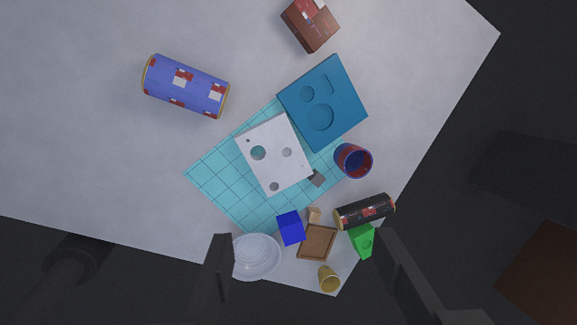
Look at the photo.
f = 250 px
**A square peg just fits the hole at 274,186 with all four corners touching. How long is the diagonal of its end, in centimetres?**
2.0

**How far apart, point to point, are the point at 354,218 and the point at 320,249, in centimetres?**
13.2

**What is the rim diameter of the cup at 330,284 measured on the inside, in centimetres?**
4.8

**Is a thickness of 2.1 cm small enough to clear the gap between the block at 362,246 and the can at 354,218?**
No.

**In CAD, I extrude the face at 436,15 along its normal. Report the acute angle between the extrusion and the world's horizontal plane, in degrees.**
90

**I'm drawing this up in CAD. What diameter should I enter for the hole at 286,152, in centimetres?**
2.0

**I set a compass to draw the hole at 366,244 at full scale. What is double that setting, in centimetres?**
2.7

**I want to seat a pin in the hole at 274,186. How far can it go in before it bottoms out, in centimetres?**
2.1

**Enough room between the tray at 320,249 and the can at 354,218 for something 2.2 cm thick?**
No.

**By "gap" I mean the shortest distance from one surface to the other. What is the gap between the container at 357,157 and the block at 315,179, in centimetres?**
3.6

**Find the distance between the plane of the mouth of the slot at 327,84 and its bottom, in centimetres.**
0.5

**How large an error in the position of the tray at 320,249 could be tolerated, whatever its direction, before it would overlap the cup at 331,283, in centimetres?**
1.6

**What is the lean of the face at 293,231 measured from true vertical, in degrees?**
90

